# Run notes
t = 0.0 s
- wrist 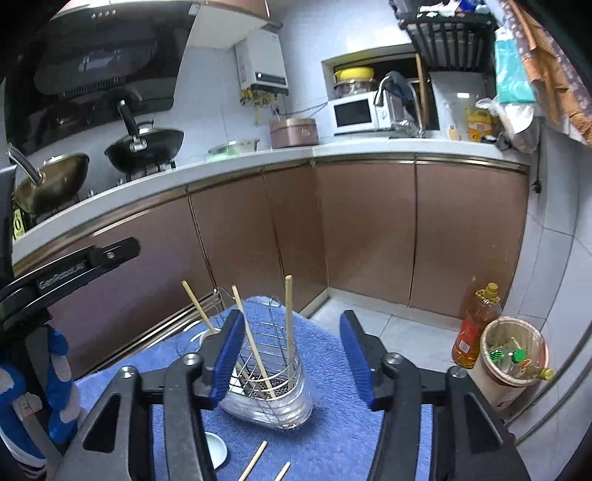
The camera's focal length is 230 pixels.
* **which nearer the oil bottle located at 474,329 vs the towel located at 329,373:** towel
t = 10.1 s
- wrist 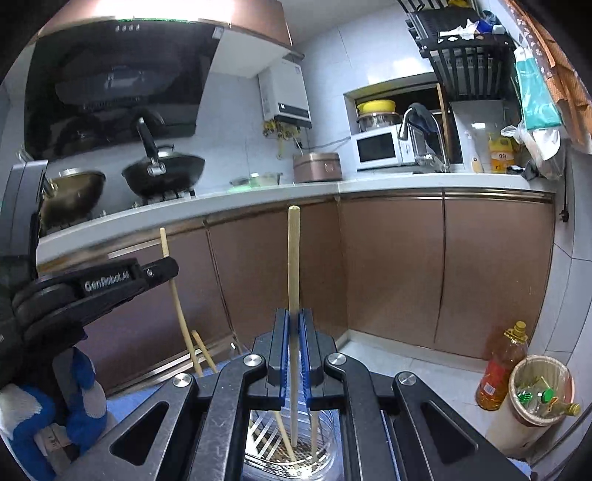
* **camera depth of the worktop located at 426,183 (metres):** 0.663
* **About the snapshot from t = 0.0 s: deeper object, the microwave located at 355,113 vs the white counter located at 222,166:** microwave
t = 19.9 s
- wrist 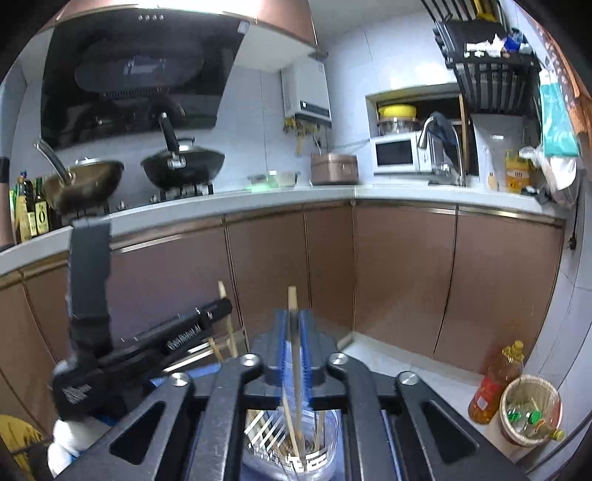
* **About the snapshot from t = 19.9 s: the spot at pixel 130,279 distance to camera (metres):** 0.420
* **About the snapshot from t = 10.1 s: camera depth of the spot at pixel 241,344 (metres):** 0.651
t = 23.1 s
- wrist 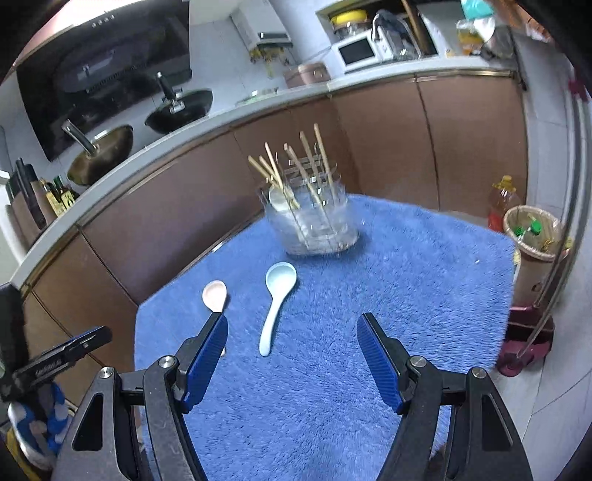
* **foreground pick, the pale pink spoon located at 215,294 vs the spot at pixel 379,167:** pale pink spoon located at 215,294
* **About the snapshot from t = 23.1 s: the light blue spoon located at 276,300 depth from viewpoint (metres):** 0.333
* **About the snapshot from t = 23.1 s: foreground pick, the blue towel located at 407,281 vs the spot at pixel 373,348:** spot at pixel 373,348
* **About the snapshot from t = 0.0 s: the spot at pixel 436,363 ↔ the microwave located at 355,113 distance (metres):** 1.423
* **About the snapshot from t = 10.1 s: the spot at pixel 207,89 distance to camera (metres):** 0.990
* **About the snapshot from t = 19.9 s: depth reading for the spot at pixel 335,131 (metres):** 1.481
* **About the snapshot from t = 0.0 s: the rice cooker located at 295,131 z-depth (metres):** 1.203
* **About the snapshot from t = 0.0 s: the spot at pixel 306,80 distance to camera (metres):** 1.256
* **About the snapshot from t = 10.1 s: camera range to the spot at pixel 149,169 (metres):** 0.570
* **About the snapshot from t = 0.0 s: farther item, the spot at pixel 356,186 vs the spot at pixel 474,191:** spot at pixel 356,186
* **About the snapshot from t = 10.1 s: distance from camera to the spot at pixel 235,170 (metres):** 1.209
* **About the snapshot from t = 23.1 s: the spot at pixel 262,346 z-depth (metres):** 0.273
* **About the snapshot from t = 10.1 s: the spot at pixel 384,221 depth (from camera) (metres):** 0.829
